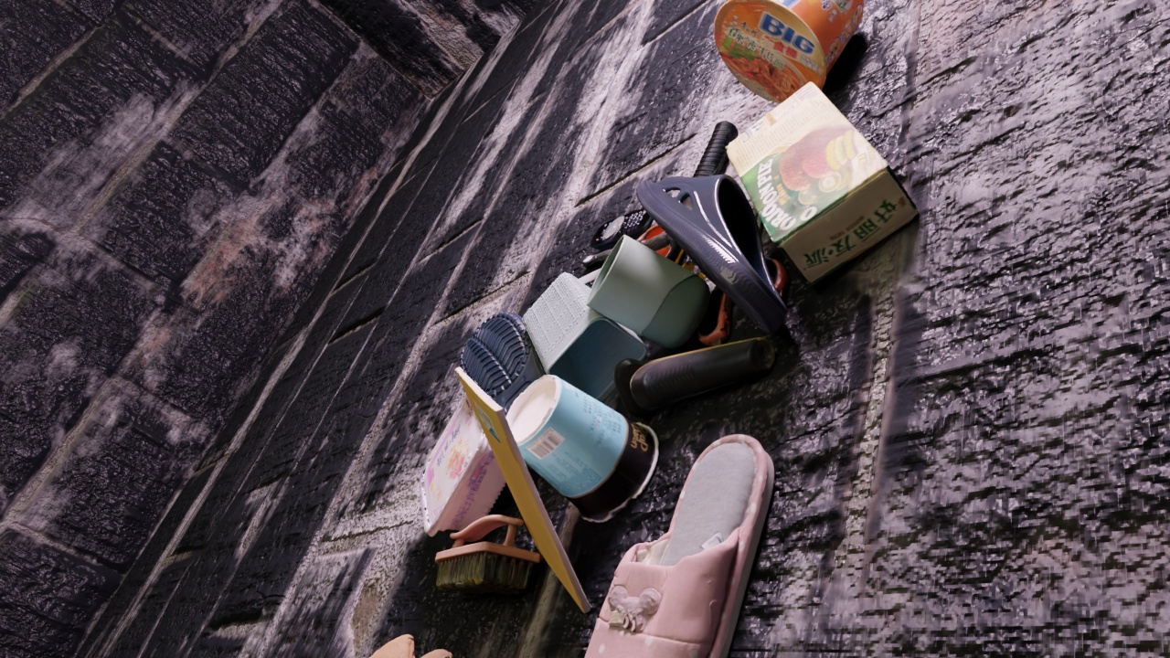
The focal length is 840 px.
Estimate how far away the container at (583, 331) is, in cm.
93.1
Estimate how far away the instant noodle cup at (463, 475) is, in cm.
98.3
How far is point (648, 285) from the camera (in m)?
0.824
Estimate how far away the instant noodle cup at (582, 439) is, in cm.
79.5
